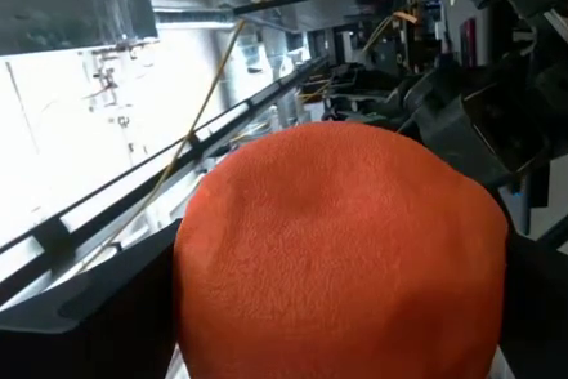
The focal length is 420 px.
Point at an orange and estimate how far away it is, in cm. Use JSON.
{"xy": [336, 255], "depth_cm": 7.3}
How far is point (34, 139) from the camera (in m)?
2.019
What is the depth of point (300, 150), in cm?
8.6
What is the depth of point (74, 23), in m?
2.062
